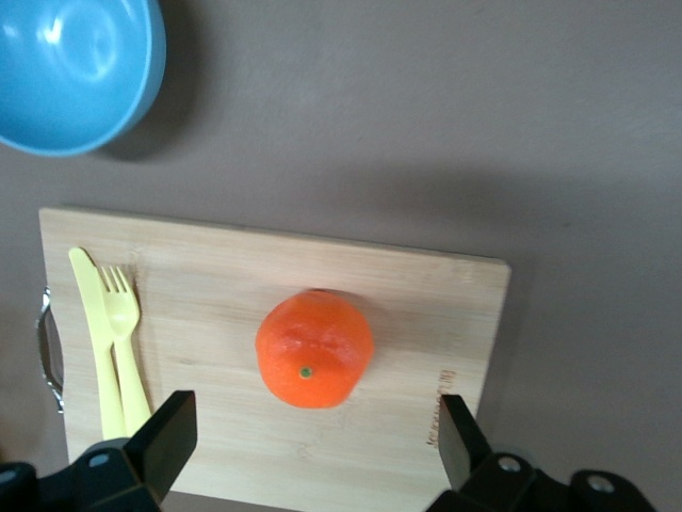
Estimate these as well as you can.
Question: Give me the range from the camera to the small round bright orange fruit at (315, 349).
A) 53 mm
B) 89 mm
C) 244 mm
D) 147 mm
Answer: C) 244 mm

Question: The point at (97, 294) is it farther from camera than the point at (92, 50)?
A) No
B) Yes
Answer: B) Yes

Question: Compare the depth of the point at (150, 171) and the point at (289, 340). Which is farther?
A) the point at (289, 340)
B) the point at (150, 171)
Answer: B) the point at (150, 171)

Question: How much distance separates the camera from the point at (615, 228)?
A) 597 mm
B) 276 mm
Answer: B) 276 mm

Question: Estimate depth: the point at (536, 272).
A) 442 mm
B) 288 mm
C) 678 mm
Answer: B) 288 mm

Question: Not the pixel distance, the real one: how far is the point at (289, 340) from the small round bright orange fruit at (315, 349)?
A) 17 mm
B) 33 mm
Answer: A) 17 mm

